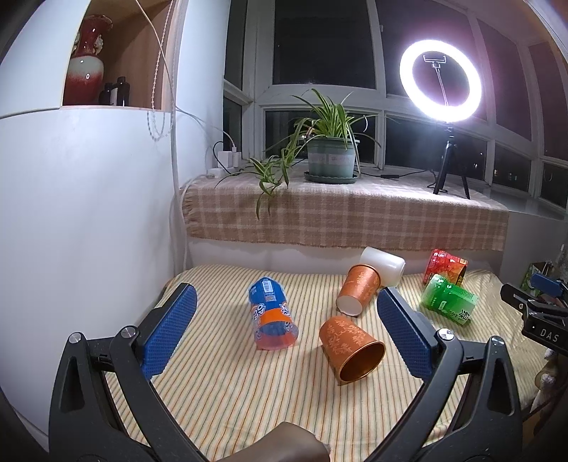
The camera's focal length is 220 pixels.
(1) how far is it the checked cloth at (337, 217) to the blue-and-orange cup at (272, 316)
(Unit: cm)
Solution: ~27.0 centimeters.
(2) which is nearer, the orange patterned cup at (350, 348) or the red cup at (444, 265)
Solution: The orange patterned cup.
(3) What's the camera depth reading for the blue-and-orange cup at (272, 316) in cm?
Solution: ~28.9 centimeters.
(4) Does the green cup at (447, 299) or the point at (190, 62) sit farther from the camera?
Solution: The point at (190, 62).
